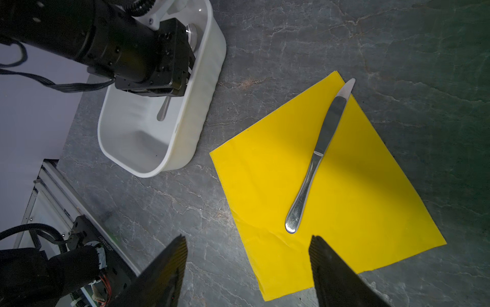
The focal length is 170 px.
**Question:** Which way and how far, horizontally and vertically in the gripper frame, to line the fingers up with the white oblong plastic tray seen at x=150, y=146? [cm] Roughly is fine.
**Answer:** It's 17 cm left and 5 cm down.

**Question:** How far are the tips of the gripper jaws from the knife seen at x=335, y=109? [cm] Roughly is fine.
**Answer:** 18 cm, roughly.

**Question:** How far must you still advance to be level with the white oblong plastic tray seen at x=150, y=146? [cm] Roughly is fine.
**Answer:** Around 22 cm to go.

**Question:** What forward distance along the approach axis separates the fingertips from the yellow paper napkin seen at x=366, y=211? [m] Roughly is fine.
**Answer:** About 0.08 m.

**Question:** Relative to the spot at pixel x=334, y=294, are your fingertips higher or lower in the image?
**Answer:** In the image, the fingertips appear higher than the spot at pixel x=334, y=294.

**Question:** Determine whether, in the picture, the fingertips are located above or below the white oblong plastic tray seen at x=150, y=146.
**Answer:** In the picture, the fingertips are below the white oblong plastic tray seen at x=150, y=146.

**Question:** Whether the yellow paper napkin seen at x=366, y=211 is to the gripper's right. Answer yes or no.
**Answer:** Yes.

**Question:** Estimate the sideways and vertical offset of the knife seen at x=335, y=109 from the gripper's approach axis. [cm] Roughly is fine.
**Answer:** Aligning the claw with the knife seen at x=335, y=109 in the end effector's frame takes 11 cm right and 3 cm up.

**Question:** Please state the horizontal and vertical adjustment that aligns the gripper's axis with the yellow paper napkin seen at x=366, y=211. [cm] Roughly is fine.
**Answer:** Move the gripper 13 cm right and 6 cm down.

